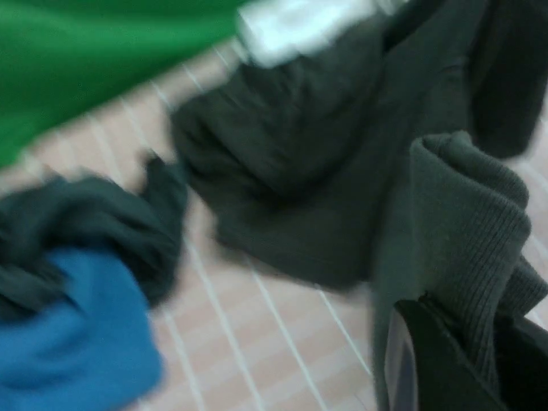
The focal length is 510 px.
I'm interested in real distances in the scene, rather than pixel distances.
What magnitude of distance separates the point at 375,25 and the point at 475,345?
54.1 centimetres

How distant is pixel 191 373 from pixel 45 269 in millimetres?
168

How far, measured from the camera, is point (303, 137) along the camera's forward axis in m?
0.555

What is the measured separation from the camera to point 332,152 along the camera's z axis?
1.779ft

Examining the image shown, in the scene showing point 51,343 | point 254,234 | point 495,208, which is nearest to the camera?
point 495,208

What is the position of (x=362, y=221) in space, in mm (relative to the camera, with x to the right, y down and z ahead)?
(88, 16, 513)

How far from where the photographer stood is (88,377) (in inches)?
18.53

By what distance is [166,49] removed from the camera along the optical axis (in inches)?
26.76

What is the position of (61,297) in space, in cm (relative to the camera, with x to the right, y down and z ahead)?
(-19.9, 8.6, 47.6)

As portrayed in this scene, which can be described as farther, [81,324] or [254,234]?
[254,234]

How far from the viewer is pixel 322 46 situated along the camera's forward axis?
60.8cm

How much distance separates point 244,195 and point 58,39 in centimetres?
29.5

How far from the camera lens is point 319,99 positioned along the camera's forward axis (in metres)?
0.563

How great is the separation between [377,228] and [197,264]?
188mm

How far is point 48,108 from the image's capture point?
671 mm

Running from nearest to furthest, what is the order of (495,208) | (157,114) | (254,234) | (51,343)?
1. (495,208)
2. (51,343)
3. (254,234)
4. (157,114)

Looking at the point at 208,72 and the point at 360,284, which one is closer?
the point at 360,284

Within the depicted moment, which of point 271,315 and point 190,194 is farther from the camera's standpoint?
point 190,194

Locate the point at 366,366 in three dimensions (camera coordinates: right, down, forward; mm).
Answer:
(79, 138, 444)

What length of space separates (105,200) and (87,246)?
0.168ft

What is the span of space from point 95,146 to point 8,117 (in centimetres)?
11.7

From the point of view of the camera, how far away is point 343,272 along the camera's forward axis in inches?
19.44

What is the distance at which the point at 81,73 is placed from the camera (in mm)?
653
